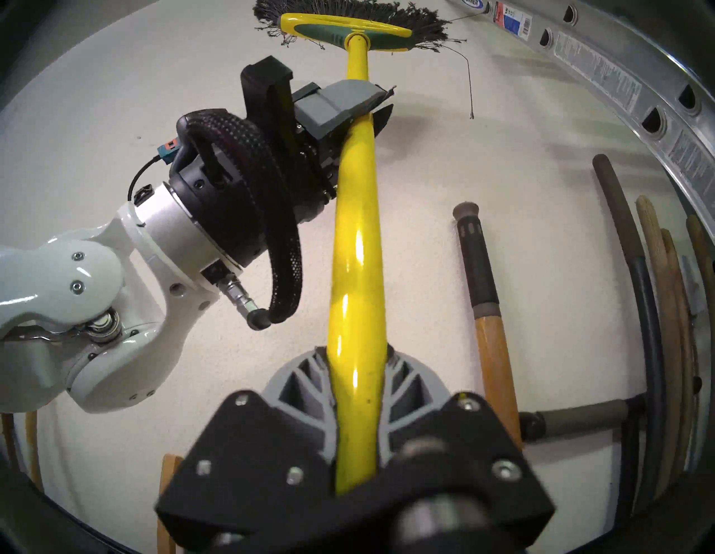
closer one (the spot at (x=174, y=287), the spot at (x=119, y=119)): The spot at (x=174, y=287)
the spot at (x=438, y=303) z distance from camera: 15.3 inches
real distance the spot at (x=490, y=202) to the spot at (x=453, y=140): 6.1 inches
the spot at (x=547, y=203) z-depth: 17.6 inches
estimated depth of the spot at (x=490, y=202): 17.8 inches
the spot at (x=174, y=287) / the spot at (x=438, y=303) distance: 13.1 inches
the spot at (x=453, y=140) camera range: 20.2 inches
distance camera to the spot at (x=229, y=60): 26.8 inches
